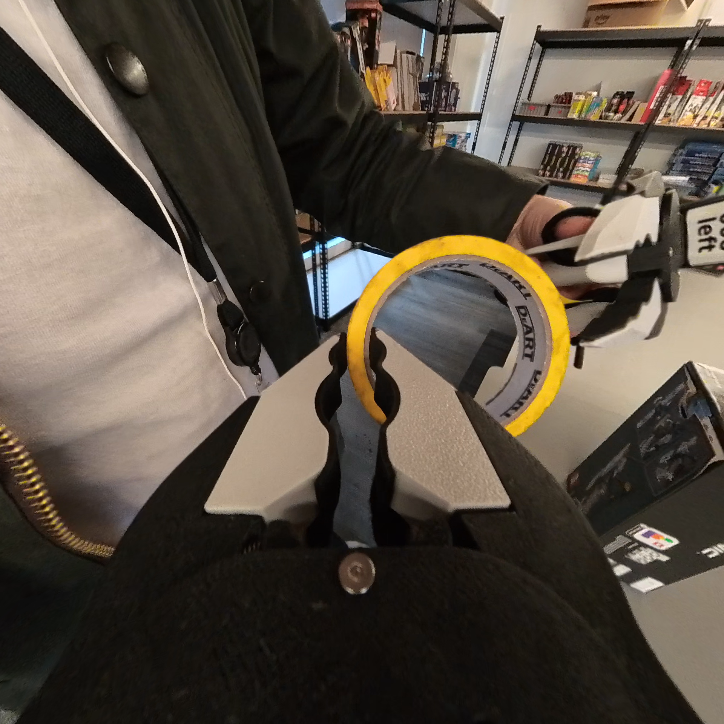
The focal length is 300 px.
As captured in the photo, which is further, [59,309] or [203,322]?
[203,322]

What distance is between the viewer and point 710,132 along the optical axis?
269.3 cm

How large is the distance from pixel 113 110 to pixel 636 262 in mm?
302

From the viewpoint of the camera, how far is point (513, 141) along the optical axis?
12.475 feet

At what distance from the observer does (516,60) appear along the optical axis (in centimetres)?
339.9

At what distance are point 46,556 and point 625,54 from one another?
5.03m

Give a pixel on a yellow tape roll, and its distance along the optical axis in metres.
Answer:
(462, 247), 0.123 metres

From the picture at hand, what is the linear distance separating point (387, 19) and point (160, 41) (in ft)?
10.55

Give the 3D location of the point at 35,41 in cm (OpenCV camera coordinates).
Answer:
(-11.8, -11.6, 10.9)

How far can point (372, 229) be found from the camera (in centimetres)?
35.4

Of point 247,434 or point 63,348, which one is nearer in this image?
point 247,434

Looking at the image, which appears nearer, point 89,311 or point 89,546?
point 89,311

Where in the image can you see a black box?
[646, 439]

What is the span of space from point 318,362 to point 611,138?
4897mm

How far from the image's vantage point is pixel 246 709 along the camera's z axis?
0.04 metres

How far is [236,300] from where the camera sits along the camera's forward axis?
21.6 cm

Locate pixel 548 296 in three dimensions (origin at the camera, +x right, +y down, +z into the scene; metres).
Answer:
(0.077, -0.027, 0.126)

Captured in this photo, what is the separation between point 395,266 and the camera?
0.406 feet

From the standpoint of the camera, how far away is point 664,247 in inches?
7.48
